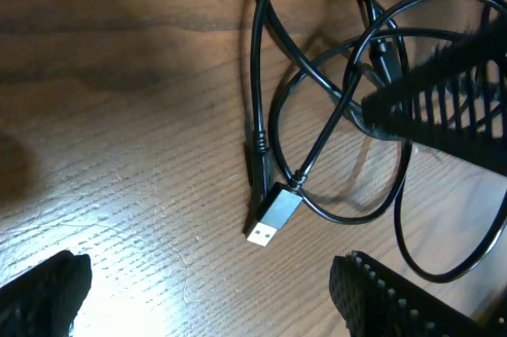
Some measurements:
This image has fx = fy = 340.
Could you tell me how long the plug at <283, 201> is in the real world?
0.035 m

